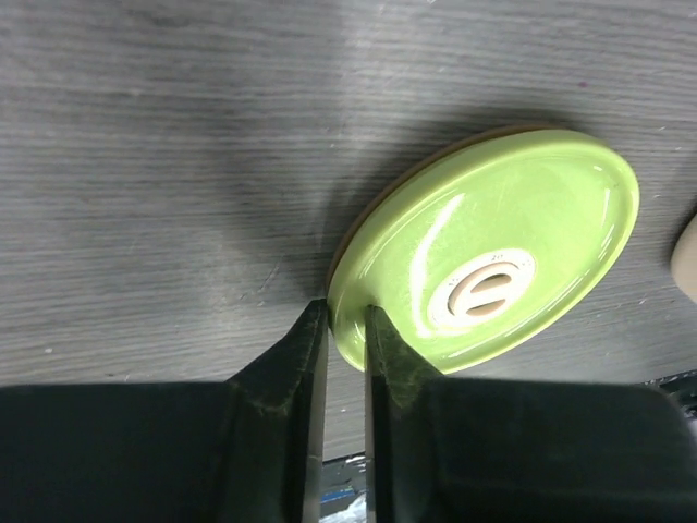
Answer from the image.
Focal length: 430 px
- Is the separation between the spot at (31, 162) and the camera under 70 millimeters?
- no
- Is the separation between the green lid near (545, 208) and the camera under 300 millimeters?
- yes
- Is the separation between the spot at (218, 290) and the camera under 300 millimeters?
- yes
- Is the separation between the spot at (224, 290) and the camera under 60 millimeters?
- no
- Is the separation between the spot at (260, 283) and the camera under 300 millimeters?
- yes
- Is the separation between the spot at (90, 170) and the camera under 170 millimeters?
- yes
